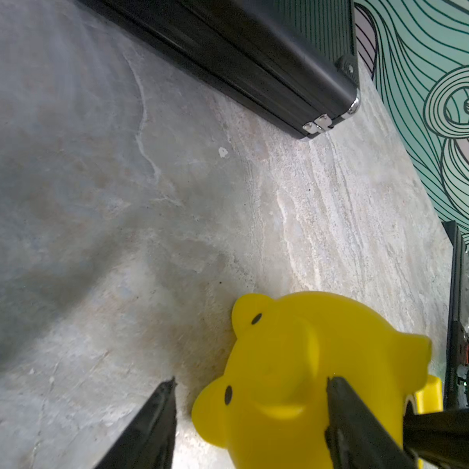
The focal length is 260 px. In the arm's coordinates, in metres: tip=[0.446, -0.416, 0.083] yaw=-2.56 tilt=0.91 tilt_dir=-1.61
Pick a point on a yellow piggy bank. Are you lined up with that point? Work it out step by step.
Yellow piggy bank: at (311, 336)
Going straight down, the gripper lands at: (174, 357)
Error right in the image ≈ 0.029 m
Error up in the image ≈ 0.015 m
Image right, in the arm's axes = (cos(yaw), sin(yaw)) = (cos(-2.56), sin(-2.56)) = (-0.836, -0.549)
Image up, in the arm's axes = (-sin(yaw), cos(yaw)) = (0.549, -0.836)
Move = error right × image right + error up × image up = 0.029 × (-0.836, -0.549) + 0.015 × (0.549, -0.836) = (-0.016, -0.028) m
New position = tip + move = (0.446, -0.416) + (-0.016, -0.028) = (0.430, -0.444) m
Distance to move = √((-0.016)² + (-0.028)²) = 0.032 m
Lined up (within 0.02 m)? 0.032 ≥ 0.02, so no
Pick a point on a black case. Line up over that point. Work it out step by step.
Black case: at (272, 51)
Going straight down, the gripper lands at: (174, 357)
Error right in the image ≈ 0.034 m
Error up in the image ≈ 0.177 m
Image right, in the arm's axes = (cos(yaw), sin(yaw)) = (cos(-2.56), sin(-2.56)) = (-0.836, -0.549)
Image up, in the arm's axes = (-sin(yaw), cos(yaw)) = (0.549, -0.836)
Move = error right × image right + error up × image up = 0.034 × (-0.836, -0.549) + 0.177 × (0.549, -0.836) = (0.069, -0.167) m
New position = tip + move = (0.446, -0.416) + (0.069, -0.167) = (0.515, -0.583) m
Distance to move = √(0.069² + (-0.167)²) = 0.181 m
Lined up already (within 0.02 m)? 0.181 ≥ 0.02, so no
